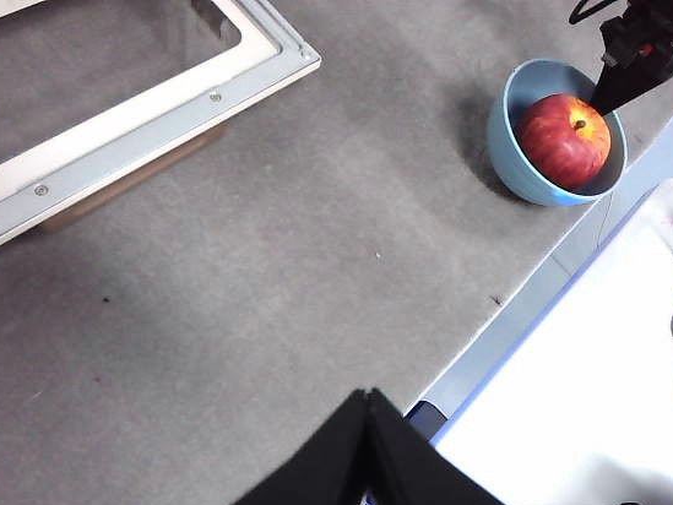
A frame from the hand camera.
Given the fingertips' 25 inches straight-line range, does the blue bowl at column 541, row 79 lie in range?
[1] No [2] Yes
2
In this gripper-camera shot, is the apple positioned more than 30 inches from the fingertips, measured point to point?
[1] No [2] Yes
1
